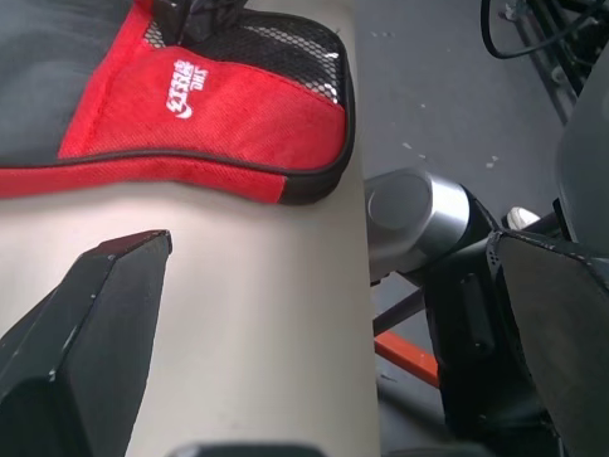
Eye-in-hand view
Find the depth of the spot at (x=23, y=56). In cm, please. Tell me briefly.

The camera is separated from the spot at (x=23, y=56) by 20.2 centimeters.

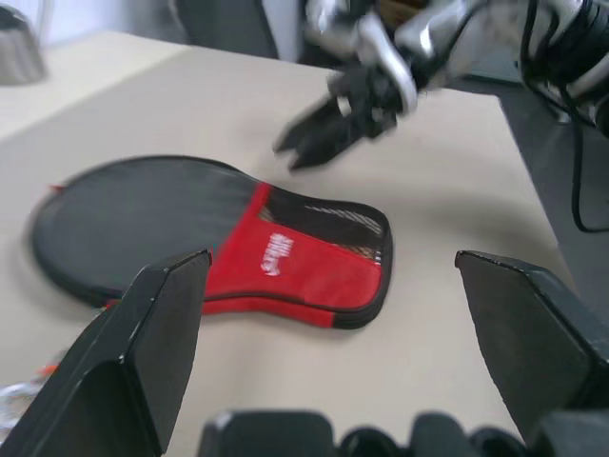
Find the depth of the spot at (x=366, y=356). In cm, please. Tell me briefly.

The camera is separated from the spot at (x=366, y=356) by 23.0 centimeters.

